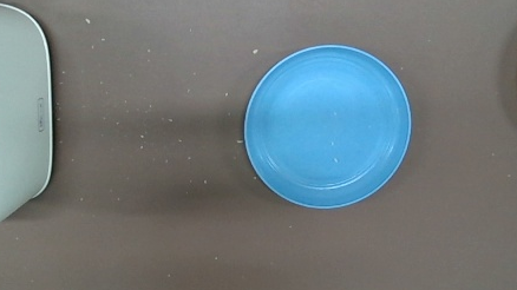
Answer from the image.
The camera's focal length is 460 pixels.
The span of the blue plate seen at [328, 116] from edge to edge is 7.8 inches.
